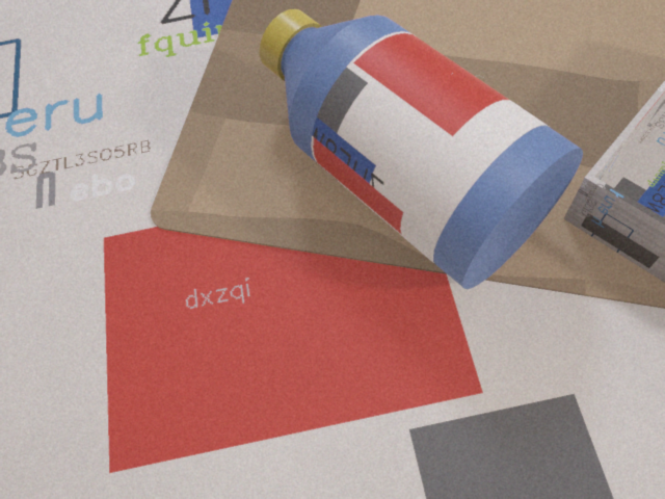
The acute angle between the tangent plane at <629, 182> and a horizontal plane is 0°.
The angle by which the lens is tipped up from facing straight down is 27°.
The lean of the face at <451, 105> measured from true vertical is 89°.
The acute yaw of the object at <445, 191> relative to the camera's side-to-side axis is 47°.
